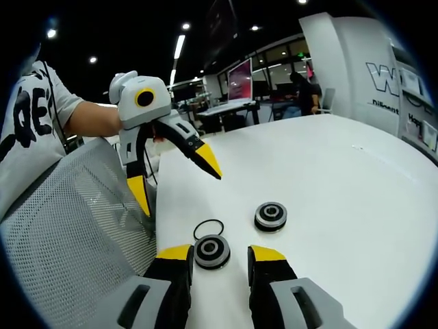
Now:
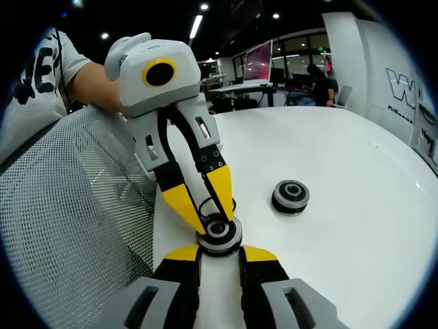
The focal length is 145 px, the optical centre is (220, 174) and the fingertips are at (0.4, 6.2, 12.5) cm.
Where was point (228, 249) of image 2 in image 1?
[218, 264]
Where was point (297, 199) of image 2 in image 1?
[276, 219]
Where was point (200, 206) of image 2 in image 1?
[195, 230]
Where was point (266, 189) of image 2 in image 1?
[249, 211]
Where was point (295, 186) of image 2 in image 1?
[274, 207]
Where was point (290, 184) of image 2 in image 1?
[269, 206]
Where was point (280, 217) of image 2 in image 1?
[263, 235]
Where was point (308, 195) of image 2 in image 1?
[286, 213]
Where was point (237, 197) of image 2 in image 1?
[224, 219]
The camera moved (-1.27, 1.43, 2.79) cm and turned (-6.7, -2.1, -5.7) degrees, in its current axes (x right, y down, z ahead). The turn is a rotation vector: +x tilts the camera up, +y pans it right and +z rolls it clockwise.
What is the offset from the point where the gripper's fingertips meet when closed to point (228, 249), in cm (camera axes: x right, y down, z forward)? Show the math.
Match in image 1: (218, 264)
Lens distortion: too large to triangulate
Depth by eye ≈ 11.1 cm
Right of the camera ≈ 0.7 cm
Down from the camera ≈ 6.2 cm
Offset = (right, down, depth) - fingertips = (0.7, 6.2, 11.1) - (0.4, 6.2, 12.5) = (0.3, 0.0, -1.4) cm
Between the fingers? yes
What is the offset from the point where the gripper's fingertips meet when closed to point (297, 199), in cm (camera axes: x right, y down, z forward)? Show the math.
Match in image 1: (276, 219)
Lens distortion: too large to triangulate
Depth by eye ≈ 13.6 cm
Right of the camera ≈ 8.1 cm
Down from the camera ≈ 2.6 cm
Offset = (right, down, depth) - fingertips = (8.1, 2.6, 13.6) - (0.4, 6.2, 12.5) = (7.7, -3.6, 1.1) cm
Between the fingers? no
